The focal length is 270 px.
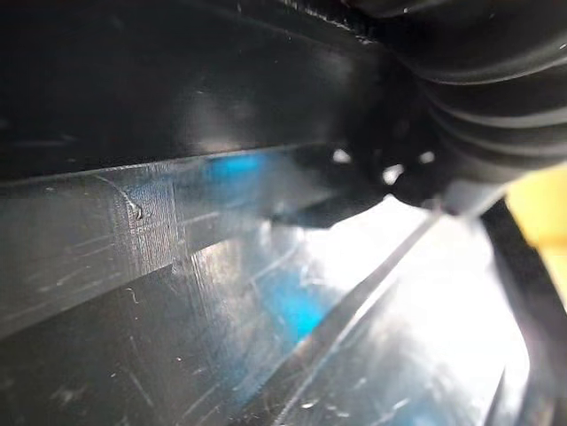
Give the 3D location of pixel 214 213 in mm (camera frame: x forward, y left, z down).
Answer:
(101, 30, -3)

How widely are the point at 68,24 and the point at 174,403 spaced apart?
8.0 centimetres

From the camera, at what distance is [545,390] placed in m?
0.155

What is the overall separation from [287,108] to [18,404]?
0.093 m

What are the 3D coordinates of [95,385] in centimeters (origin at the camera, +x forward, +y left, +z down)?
(5.3, 4.0, 3.4)

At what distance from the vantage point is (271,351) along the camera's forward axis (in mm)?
83

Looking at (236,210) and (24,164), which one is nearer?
(24,164)

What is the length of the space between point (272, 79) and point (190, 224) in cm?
5.4

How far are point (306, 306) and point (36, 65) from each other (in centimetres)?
9.2

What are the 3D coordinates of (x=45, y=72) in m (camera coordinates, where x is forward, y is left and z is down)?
(0.049, 0.046, -0.028)

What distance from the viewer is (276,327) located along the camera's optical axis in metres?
0.086

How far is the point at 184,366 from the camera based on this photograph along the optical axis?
0.066 m

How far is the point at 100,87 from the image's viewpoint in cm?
6.9

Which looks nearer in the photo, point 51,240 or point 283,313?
point 51,240

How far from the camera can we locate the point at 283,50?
6.4 centimetres

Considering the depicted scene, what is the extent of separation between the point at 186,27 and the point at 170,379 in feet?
0.251

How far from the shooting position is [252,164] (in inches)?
4.27

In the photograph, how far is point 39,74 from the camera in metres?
0.049

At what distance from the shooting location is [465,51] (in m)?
0.050

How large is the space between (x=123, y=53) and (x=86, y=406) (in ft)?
0.232

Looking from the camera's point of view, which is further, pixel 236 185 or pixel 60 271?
pixel 236 185
